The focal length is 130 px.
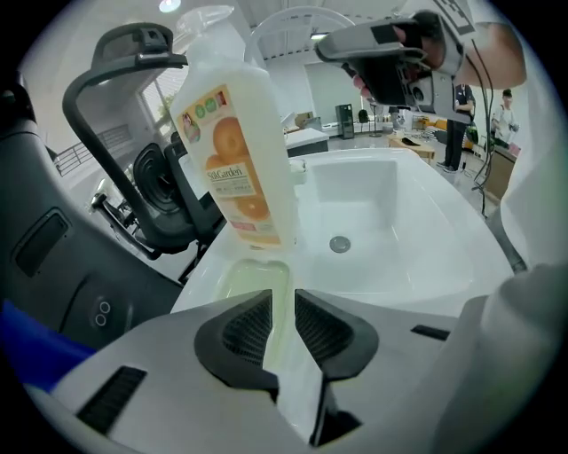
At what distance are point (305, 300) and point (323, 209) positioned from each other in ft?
1.238

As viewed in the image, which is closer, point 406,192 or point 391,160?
point 406,192

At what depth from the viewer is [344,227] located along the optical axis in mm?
370

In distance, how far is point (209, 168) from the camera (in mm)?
117

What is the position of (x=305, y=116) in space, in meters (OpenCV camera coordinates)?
(0.624, -3.093, 3.117)

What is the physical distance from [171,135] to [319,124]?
3980mm

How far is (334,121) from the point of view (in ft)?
10.605

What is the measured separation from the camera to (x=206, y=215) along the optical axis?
0.457 metres

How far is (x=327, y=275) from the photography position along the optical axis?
11.98 inches

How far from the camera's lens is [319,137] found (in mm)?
739

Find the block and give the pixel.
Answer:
(256, 282)

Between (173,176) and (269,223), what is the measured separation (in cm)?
42.9

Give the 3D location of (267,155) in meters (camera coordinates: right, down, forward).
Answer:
(-0.016, -0.069, 0.122)

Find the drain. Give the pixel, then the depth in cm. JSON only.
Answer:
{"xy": [339, 245], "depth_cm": 34.3}

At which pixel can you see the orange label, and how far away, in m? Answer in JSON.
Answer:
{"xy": [234, 151], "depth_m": 0.102}

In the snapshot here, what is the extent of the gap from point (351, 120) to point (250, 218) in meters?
4.562

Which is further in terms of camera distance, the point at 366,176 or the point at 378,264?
the point at 366,176

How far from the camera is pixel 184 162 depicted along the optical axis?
1.200 ft

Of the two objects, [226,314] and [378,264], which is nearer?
[226,314]

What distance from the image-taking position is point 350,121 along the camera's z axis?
3003 mm
